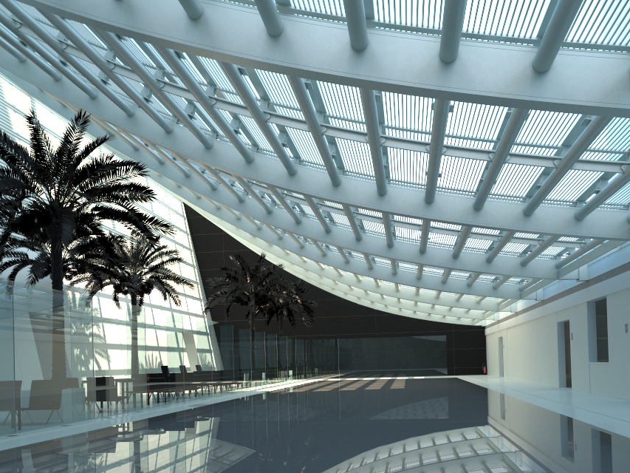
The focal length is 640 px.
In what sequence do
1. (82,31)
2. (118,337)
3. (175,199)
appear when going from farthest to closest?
(175,199), (118,337), (82,31)

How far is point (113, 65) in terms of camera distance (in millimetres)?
11470

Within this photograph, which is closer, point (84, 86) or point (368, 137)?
point (368, 137)

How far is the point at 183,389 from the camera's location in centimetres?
1895

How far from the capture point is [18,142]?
2641cm

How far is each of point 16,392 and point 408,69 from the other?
838 cm

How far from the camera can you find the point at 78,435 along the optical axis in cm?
1044

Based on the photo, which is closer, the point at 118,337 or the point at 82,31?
the point at 82,31

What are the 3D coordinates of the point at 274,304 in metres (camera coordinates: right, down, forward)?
(-2.18, 3.64, 34.36)

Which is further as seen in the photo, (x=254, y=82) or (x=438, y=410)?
(x=438, y=410)

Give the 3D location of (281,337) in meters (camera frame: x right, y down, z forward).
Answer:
(-1.83, 5.40, 34.34)

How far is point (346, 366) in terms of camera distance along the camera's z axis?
42.0m

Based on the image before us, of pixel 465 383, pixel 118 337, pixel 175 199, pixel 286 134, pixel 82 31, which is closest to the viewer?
pixel 82 31

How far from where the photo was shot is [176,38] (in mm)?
7778

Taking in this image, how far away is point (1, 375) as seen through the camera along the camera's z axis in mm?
10493

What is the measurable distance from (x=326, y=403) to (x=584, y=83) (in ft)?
39.3

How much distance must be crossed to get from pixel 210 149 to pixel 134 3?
20.5 feet

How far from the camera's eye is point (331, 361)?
42151 millimetres

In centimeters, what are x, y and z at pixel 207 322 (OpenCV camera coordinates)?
(-367, 293, 2188)

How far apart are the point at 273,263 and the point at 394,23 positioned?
3772 centimetres

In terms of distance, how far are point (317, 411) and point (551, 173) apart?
7349mm

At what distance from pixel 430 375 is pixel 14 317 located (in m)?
33.5

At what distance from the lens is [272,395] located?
899 inches
